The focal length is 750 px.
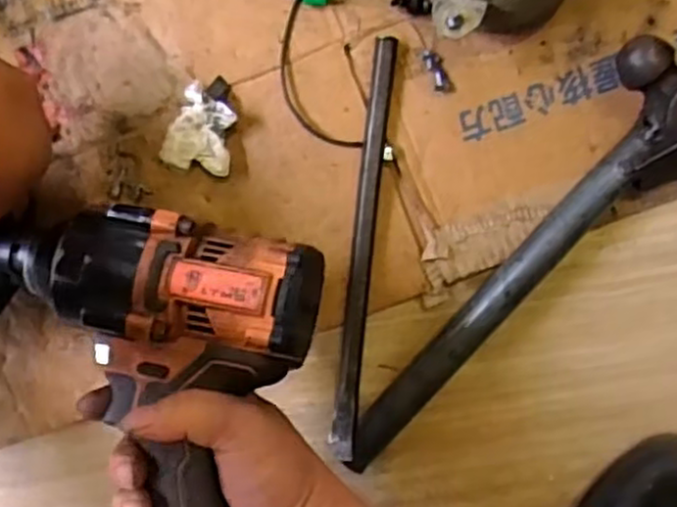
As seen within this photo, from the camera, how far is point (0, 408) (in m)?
0.512

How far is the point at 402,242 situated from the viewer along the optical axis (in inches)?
19.19

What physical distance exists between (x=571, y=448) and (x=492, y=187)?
0.187m

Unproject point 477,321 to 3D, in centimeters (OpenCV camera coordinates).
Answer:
(8.7, 4.3, 46.8)

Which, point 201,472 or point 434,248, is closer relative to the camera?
point 201,472

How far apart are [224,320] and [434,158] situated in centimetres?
19.3

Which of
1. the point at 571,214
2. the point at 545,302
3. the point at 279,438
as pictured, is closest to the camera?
the point at 279,438

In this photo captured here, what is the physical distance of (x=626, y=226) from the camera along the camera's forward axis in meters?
0.487

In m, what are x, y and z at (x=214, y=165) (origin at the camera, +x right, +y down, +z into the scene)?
(-0.080, -0.056, 0.478)

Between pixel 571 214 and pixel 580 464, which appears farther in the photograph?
pixel 580 464

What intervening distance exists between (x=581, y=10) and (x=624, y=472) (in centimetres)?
29.6

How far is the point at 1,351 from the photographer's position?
0.512 metres

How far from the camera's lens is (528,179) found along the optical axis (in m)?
0.480

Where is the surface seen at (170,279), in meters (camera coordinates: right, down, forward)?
(-0.081, 0.013, 0.362)

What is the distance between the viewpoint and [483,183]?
48.2 centimetres

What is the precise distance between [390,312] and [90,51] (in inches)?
10.36

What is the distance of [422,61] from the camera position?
18.66 inches

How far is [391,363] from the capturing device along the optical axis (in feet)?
1.653

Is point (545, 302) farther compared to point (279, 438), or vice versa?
point (545, 302)

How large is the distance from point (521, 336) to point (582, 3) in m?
0.218

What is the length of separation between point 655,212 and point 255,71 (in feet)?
0.906

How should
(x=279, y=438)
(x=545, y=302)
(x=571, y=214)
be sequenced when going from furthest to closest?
1. (x=545, y=302)
2. (x=571, y=214)
3. (x=279, y=438)

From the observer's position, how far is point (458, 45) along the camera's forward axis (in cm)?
47.7
